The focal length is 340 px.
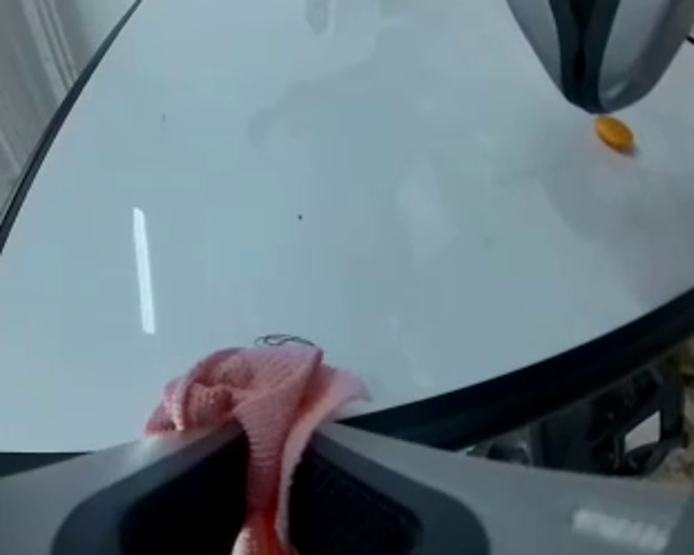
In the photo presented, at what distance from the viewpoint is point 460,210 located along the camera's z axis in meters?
0.17

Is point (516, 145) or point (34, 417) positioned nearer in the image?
point (34, 417)

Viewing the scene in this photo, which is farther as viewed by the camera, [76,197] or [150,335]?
[76,197]

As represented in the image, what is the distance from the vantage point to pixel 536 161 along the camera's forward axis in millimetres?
196

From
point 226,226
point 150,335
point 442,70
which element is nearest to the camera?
point 150,335

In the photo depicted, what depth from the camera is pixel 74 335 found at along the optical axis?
0.439ft

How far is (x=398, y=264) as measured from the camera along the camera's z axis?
15.9 centimetres

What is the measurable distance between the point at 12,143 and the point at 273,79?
234.5 centimetres

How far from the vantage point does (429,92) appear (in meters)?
0.24

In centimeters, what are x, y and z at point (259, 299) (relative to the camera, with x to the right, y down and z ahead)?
(-3.9, 1.0, 14.8)

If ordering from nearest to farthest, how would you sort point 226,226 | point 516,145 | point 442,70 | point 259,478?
1. point 259,478
2. point 226,226
3. point 516,145
4. point 442,70

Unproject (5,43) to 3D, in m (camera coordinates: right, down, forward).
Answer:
(-2.402, -1.760, 1.294)

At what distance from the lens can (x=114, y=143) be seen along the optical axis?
219 mm

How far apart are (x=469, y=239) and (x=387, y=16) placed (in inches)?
12.51

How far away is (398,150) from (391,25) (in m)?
0.22

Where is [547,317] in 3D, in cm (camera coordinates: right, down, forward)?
(8.7, 1.8, 14.5)

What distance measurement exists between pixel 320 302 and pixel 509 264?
0.09 metres

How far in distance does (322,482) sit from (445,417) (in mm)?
60

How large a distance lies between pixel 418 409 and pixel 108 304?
0.501 feet

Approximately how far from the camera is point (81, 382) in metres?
0.12

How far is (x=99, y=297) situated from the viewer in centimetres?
14.6

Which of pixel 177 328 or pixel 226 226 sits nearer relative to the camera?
pixel 177 328

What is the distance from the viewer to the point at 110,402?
120 mm
